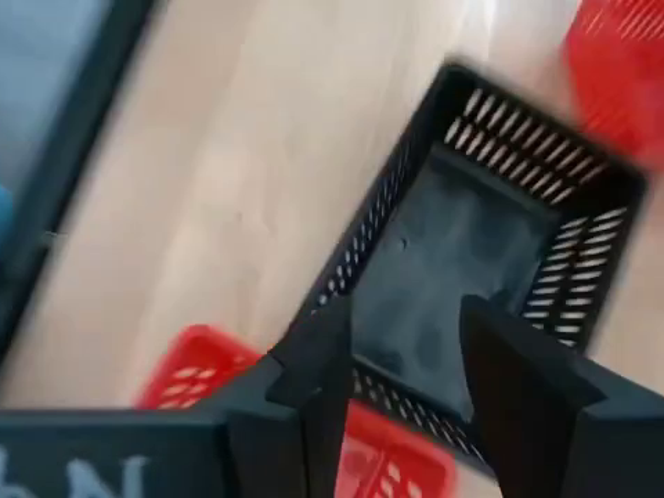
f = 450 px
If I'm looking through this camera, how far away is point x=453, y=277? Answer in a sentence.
Its depth is about 238 mm.
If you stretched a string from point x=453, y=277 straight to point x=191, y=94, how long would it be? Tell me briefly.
Around 172 mm, point to point.
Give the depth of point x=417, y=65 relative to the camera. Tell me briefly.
Estimated at 263 mm.
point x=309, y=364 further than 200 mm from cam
Nope
